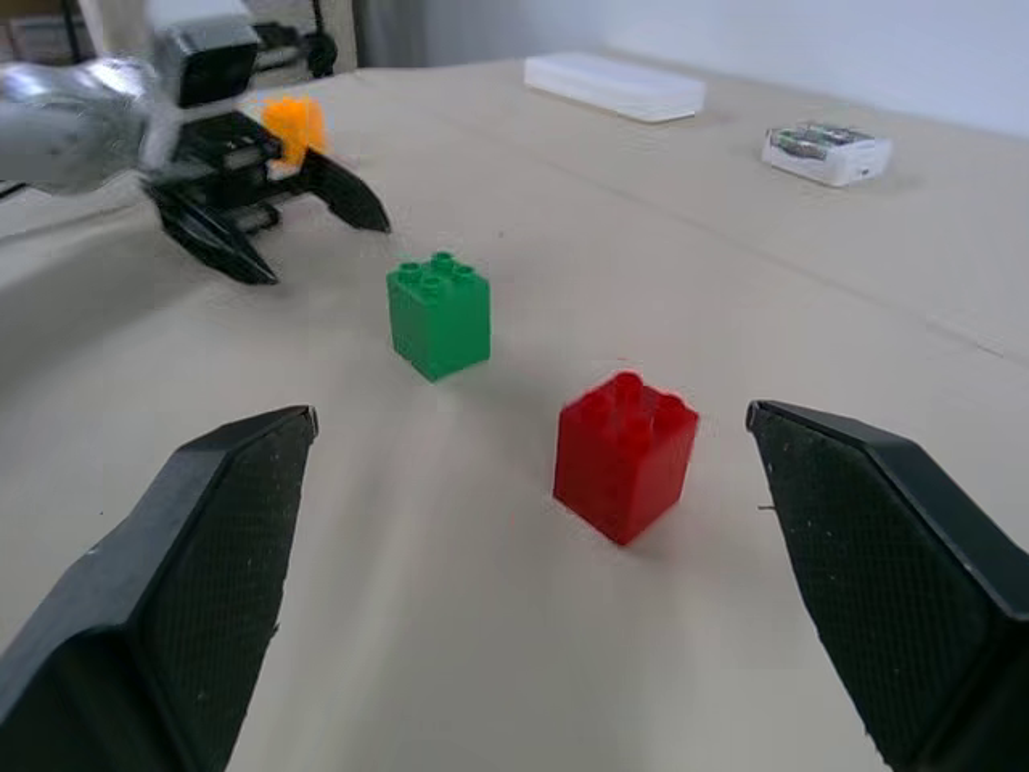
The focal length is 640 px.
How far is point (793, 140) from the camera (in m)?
0.47
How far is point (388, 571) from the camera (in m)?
0.19
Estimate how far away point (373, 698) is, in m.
0.16
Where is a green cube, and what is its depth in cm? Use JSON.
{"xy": [438, 296], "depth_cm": 24.6}
